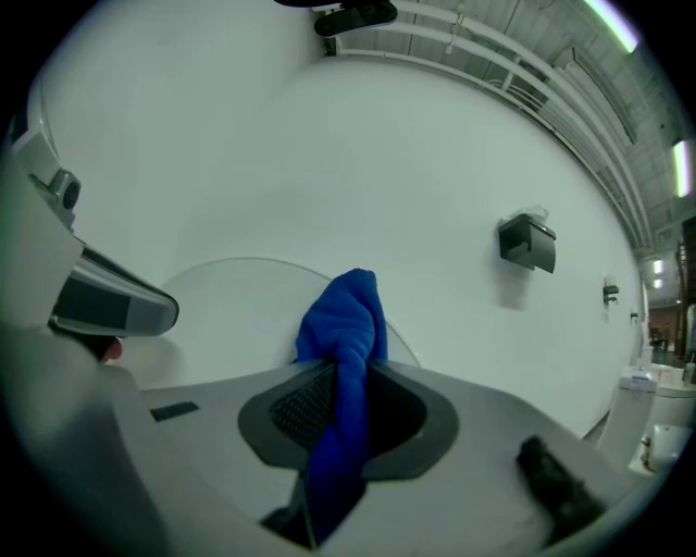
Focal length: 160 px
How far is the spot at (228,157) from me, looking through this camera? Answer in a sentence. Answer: The spot at (228,157) is at a depth of 17.8 inches.
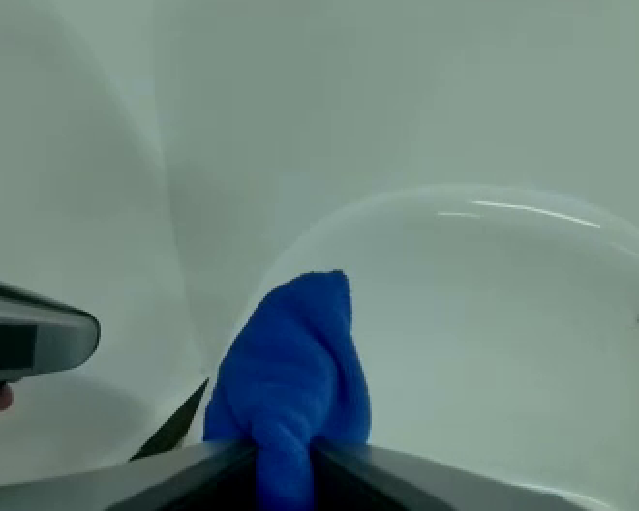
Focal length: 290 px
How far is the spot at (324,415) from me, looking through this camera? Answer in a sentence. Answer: The spot at (324,415) is at a depth of 3.8 inches.
